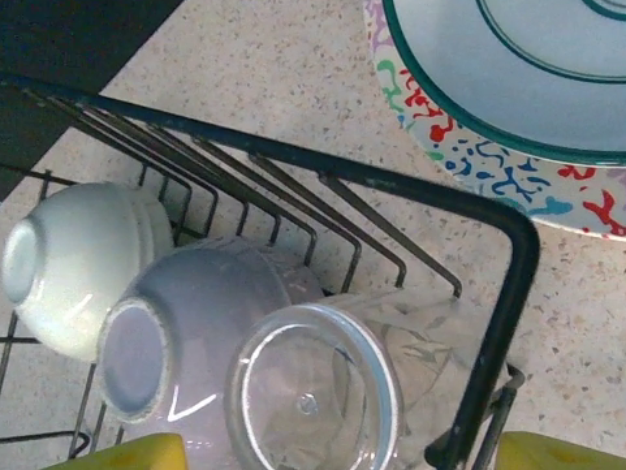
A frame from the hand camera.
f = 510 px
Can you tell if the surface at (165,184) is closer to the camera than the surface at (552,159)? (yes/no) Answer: No
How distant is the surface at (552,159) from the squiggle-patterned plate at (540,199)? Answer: 2.1 cm
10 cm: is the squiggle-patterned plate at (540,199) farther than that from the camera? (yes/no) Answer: Yes
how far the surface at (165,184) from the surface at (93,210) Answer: Looks like 6.8 cm.
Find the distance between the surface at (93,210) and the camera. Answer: 29.7 cm, roughly.
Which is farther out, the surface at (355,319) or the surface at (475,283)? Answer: The surface at (475,283) is the more distant one.
